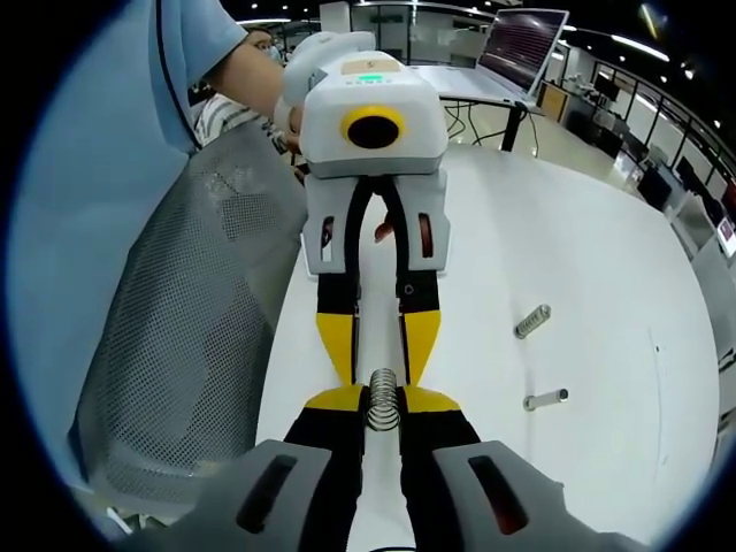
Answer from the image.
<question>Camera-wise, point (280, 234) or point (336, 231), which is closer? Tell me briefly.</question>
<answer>It looks like point (336, 231) is nearer.</answer>
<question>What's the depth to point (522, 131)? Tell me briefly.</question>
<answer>About 227 cm from the camera.</answer>
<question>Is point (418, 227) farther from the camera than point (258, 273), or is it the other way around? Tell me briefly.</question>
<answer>Point (258, 273), I'd say.</answer>
